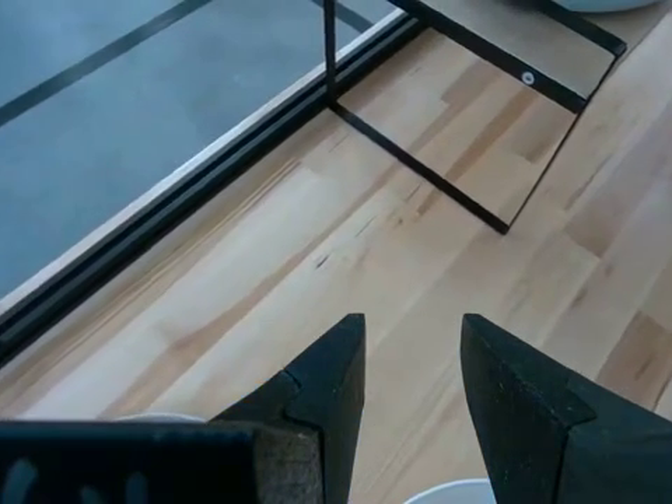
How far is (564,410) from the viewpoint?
0.197 ft

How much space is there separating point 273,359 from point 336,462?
267 millimetres

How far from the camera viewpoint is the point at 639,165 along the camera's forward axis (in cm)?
39.6

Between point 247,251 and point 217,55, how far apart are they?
155.6cm

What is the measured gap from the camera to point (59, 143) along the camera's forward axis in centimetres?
153.0

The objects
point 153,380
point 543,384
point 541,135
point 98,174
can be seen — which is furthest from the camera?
point 98,174

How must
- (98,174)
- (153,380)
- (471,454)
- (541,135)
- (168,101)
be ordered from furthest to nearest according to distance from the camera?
(168,101)
(98,174)
(541,135)
(153,380)
(471,454)

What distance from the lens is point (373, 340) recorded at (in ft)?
1.087

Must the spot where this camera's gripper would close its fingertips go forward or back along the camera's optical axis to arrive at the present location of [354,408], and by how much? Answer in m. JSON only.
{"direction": "back", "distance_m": 0.024}

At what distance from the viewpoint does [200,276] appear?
0.358 metres

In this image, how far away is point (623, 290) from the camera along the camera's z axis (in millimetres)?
342

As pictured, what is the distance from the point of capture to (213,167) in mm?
389

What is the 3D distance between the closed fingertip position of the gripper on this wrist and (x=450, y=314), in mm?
241

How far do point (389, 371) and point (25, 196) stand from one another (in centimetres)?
149.7

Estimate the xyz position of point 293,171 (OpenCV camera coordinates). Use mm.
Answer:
(-36, -70, 400)

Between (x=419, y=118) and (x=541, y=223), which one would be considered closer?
(x=541, y=223)

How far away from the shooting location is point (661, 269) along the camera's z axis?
1.144 feet

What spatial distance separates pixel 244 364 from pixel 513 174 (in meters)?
0.277

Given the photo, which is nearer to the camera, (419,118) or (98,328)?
(98,328)

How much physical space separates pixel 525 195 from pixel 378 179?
5.12 inches

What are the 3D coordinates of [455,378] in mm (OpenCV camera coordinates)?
(86, 91, 317)

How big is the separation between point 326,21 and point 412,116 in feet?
0.387

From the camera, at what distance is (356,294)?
34.8 cm

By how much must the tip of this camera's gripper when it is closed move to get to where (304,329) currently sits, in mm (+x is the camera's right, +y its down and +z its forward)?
(-43, 37, 229)

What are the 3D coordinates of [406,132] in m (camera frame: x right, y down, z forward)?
(0.066, -0.111, 0.418)

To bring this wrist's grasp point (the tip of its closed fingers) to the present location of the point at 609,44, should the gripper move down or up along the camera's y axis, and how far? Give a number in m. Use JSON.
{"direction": "up", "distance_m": 0.122}

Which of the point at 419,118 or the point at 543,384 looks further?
the point at 419,118
